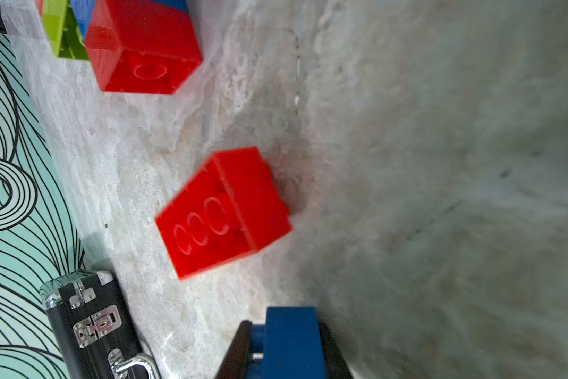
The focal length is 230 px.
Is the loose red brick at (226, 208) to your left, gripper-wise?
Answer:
Yes.
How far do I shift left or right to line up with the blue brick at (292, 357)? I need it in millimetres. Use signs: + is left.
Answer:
-3
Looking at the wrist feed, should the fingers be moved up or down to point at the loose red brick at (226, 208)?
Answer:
up
